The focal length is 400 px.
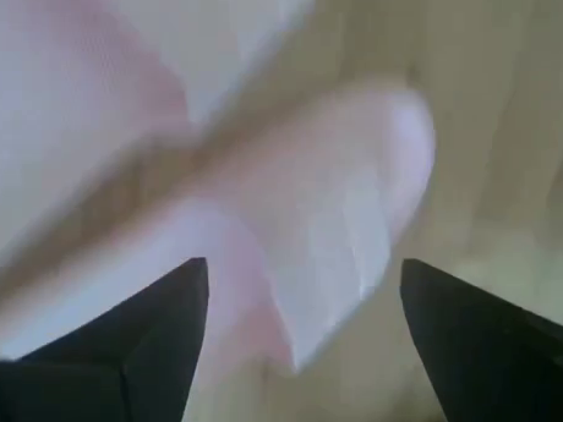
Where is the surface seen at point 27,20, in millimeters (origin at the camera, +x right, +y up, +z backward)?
(-94, 70, -144)

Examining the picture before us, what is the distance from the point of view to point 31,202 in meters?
0.16

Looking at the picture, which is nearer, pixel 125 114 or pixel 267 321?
pixel 125 114

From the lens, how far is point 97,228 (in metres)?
0.18

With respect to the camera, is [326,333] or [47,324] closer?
[47,324]

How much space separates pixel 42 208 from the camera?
0.543 feet

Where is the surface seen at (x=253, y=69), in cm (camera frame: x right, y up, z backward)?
(-1.3, 6.7, -18.7)

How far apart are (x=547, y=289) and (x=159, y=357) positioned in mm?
420

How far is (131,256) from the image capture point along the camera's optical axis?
18.8cm

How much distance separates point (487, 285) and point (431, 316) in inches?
11.01

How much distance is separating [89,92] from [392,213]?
185 millimetres

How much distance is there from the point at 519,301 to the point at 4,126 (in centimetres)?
40.6

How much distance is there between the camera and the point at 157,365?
67mm

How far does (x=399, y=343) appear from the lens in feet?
0.99

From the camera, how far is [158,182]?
0.602 ft

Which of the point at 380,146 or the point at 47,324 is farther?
the point at 380,146

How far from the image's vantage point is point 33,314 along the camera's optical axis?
0.580 ft

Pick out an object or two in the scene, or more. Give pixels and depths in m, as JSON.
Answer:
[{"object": "pink slide", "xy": [289, 213], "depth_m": 0.221}]
